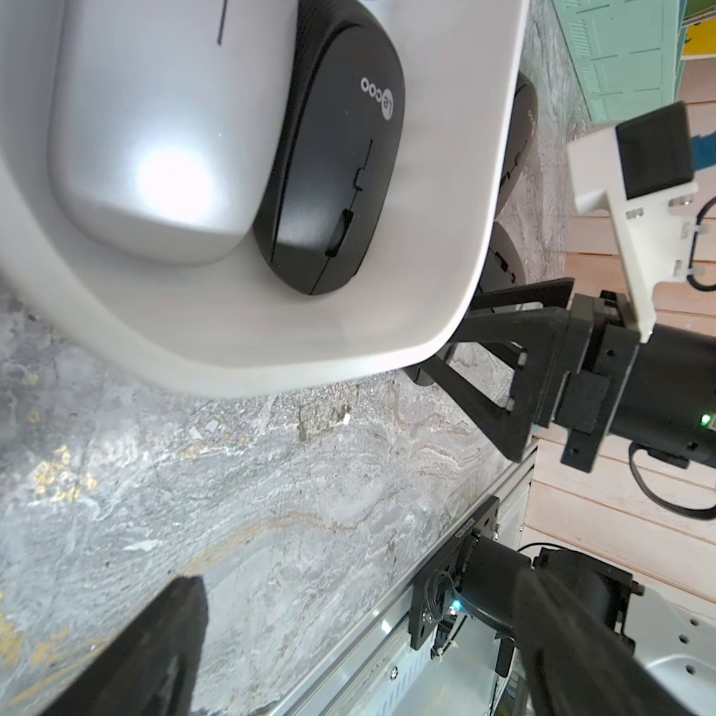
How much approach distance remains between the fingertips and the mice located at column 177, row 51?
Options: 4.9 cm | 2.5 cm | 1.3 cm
4.9 cm

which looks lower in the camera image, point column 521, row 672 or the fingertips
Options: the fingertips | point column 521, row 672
point column 521, row 672

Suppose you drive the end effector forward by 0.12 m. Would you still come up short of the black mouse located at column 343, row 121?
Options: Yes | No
No

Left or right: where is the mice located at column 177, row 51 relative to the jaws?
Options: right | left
left

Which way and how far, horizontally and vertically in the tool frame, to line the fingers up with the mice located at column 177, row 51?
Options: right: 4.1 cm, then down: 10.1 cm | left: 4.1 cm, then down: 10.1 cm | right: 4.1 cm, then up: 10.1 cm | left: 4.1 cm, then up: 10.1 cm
left: 4.1 cm, then up: 10.1 cm

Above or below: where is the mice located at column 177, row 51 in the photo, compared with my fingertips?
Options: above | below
above

